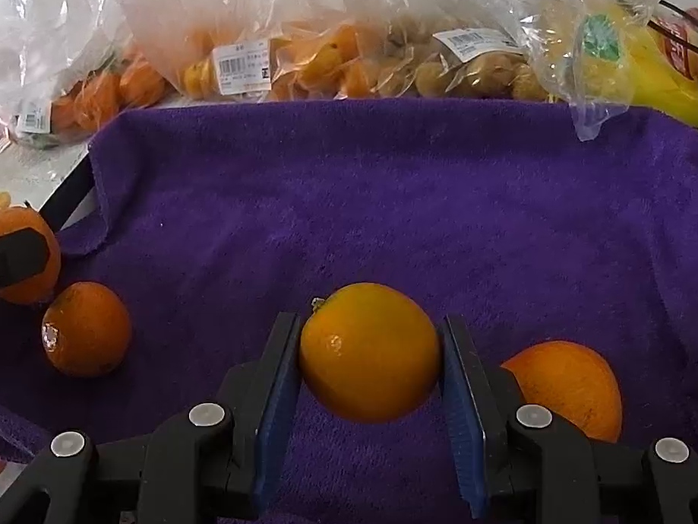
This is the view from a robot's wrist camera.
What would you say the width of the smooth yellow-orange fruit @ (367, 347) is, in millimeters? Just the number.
33
